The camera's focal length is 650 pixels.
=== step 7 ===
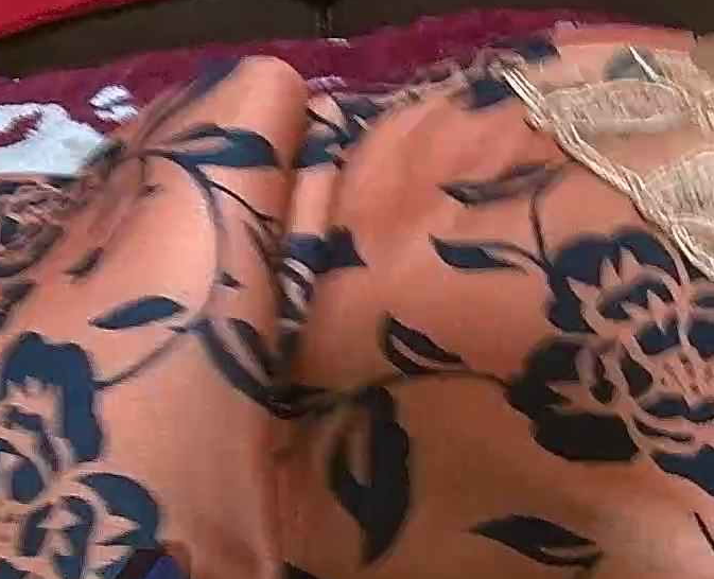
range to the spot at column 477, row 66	0.22m
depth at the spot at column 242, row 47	0.33m
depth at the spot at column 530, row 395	0.14m
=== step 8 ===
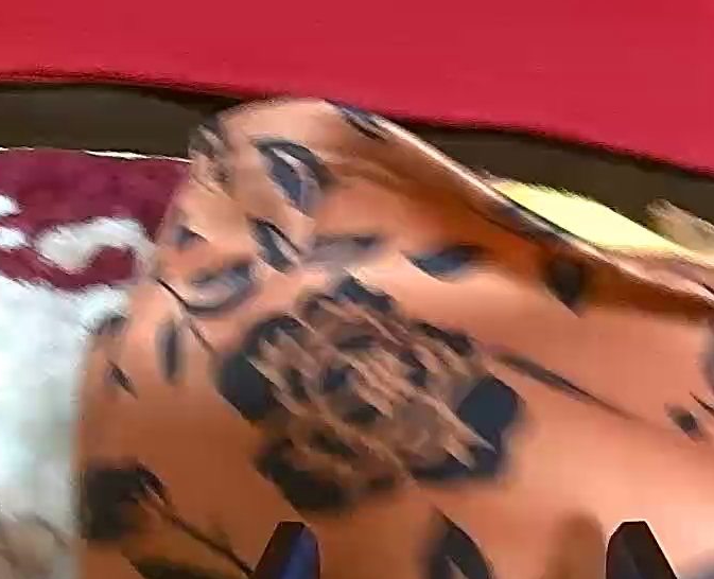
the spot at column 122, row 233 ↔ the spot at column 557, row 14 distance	0.22m
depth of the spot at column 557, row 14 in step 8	0.29m
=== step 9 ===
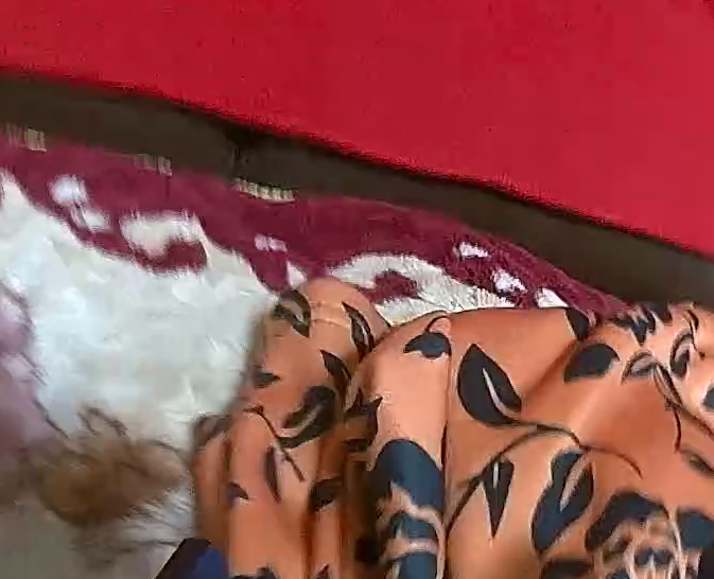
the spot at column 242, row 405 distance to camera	0.23m
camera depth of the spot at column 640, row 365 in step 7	0.13m
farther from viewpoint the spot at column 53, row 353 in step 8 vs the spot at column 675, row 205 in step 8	The spot at column 675, row 205 in step 8
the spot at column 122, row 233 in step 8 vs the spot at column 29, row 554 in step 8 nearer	The spot at column 29, row 554 in step 8
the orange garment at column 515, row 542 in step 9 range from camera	0.16m
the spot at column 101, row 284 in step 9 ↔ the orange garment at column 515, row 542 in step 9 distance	0.21m
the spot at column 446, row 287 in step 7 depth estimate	0.16m
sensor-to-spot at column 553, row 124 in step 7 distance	0.19m
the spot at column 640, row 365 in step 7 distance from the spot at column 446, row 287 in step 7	0.05m
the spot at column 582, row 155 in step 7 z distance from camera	0.18m
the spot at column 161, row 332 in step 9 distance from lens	0.28m
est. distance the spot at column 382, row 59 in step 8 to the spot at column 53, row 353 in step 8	0.20m
